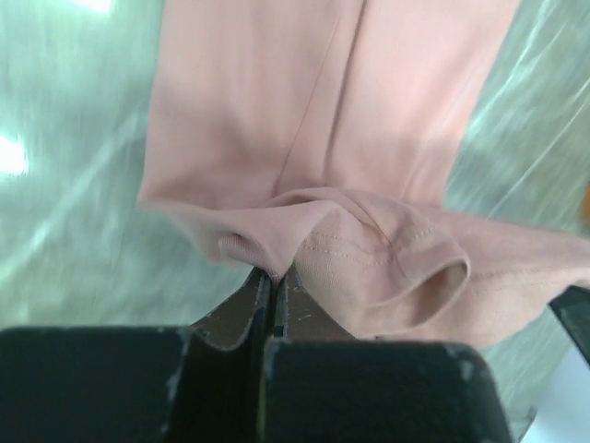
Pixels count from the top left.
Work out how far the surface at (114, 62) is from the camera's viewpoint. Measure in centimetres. 16.9 centimetres
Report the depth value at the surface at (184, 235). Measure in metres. 0.218 metres
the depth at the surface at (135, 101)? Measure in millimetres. 179 millimetres
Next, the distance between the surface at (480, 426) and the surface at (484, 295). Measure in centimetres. 16.4 centimetres
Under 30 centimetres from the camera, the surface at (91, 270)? yes
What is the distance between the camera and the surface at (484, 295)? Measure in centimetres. 17.3 centimetres
